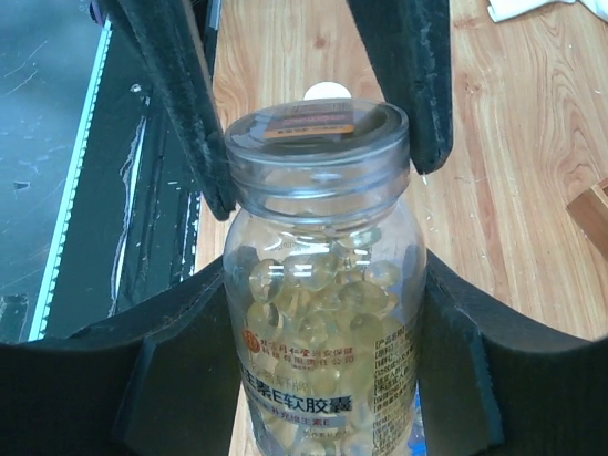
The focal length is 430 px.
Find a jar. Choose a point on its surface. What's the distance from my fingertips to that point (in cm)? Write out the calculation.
Where the fingertips would meet: at (332, 253), depth: about 14.9 cm
Jar: at (326, 249), depth: about 9.1 cm
Forward = object depth - fingertip depth = 9.1 - 14.9 = -5.8 cm
Right of the fingertips: about 0.1 cm
Down from the fingertips: about -0.8 cm
Total distance = sqrt(forward^2 + right^2 + down^2) = sqrt((-5.8)^2 + 0.1^2 + (-0.8)^2) = 5.9 cm
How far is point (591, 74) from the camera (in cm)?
46.5
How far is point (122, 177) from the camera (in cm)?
40.5
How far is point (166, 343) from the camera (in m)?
0.07
